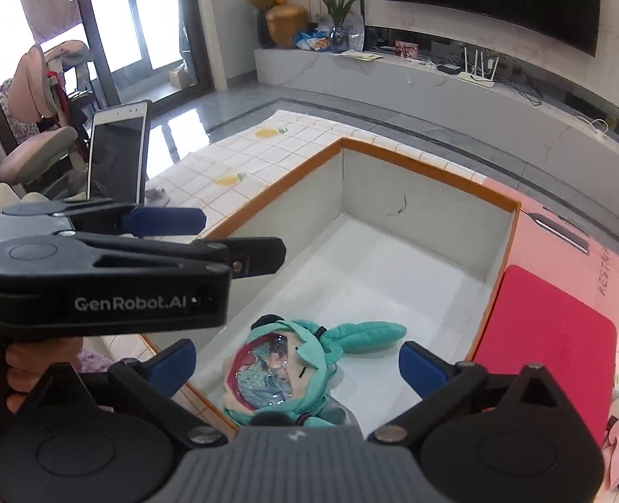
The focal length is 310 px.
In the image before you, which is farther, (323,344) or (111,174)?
(111,174)

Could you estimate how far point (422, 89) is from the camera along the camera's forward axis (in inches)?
57.04

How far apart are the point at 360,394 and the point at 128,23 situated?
9.269 ft

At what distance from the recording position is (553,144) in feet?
3.60

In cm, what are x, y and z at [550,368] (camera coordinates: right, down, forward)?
(15.0, 6.9, 14.3)

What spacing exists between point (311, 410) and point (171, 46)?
288.5 cm

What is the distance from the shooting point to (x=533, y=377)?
6.7 cm

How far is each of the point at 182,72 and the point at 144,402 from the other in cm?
279.9

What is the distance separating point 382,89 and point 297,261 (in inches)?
63.86

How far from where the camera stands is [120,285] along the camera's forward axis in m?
0.08

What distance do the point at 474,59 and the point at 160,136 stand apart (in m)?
1.88

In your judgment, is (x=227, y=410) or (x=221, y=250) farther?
(x=227, y=410)

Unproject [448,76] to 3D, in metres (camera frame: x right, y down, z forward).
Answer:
(0.703, -0.888, 1.304)

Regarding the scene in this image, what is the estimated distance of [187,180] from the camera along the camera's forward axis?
517 mm

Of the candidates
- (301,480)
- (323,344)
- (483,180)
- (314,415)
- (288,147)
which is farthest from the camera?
(288,147)

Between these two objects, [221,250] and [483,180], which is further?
[483,180]

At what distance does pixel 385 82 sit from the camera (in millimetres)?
1567

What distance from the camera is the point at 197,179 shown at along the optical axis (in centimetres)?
51.4

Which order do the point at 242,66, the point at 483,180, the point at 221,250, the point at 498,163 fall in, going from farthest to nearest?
the point at 242,66, the point at 498,163, the point at 483,180, the point at 221,250

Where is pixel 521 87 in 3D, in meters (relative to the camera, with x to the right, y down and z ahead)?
(1.113, -0.875, 1.217)

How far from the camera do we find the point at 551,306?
0.17m

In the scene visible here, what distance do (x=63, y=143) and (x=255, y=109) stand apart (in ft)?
3.81

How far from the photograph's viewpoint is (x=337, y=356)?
248 mm
